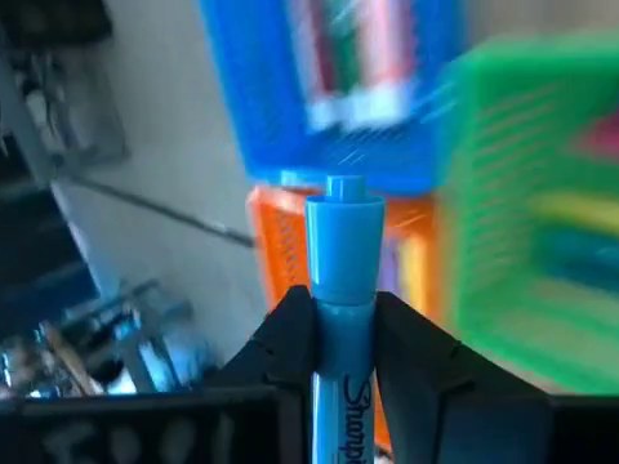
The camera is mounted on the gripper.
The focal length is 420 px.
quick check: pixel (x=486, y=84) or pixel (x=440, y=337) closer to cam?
pixel (x=440, y=337)
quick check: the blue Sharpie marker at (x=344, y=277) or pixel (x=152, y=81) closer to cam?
blue Sharpie marker at (x=344, y=277)
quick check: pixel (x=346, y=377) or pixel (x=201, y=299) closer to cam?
pixel (x=346, y=377)
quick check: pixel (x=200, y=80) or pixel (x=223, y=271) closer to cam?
pixel (x=200, y=80)
